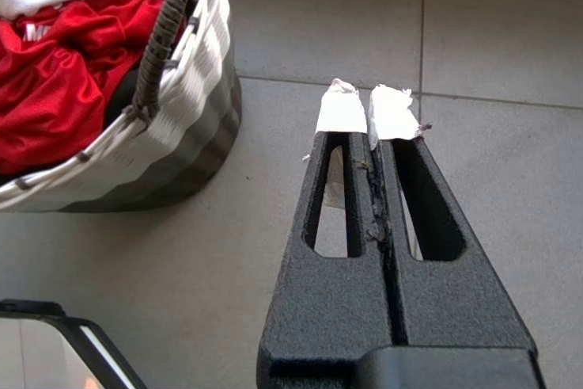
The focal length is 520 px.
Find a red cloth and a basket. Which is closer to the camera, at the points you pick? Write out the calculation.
Red cloth: at (21, 92), depth ≈ 34.6 cm
Basket: at (158, 151), depth ≈ 43.5 cm
Compare the depths: 34.6 < 43.5
Closer: red cloth
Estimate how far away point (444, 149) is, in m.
0.706
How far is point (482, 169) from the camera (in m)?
0.697
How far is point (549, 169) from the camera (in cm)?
69.7
